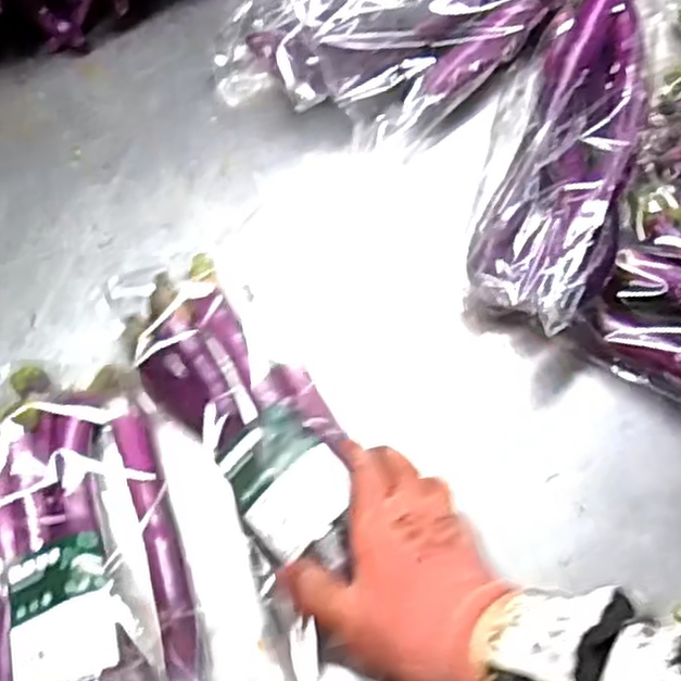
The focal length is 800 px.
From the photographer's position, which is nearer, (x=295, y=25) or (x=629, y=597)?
(x=629, y=597)

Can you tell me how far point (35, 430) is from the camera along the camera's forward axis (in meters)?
0.541

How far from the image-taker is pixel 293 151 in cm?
64.8

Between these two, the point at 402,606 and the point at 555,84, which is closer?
the point at 402,606

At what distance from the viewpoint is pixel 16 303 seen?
0.610m

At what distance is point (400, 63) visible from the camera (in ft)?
1.964

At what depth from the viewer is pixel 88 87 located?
682 millimetres

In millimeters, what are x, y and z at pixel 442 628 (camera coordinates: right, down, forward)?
(50, 140, 404)

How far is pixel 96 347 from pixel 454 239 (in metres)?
0.280

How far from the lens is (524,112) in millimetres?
626

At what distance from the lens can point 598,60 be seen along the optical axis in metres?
0.590

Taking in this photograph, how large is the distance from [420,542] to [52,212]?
39.4cm

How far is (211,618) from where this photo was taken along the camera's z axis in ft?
1.750

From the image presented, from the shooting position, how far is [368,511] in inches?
17.97

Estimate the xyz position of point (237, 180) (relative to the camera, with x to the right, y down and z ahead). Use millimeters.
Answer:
(-83, -128, 638)

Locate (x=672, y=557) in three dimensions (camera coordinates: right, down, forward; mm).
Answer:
(212, 138, 524)

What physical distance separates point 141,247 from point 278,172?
0.123m

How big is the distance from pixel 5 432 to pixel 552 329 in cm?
35.7

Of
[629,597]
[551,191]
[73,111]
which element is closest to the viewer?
[629,597]

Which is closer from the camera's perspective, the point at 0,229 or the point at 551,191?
the point at 551,191

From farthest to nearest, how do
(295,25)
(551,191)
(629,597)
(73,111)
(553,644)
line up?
(73,111), (295,25), (551,191), (629,597), (553,644)

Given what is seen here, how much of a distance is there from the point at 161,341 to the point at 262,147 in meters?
0.192

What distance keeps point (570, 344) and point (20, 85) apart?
0.509 meters
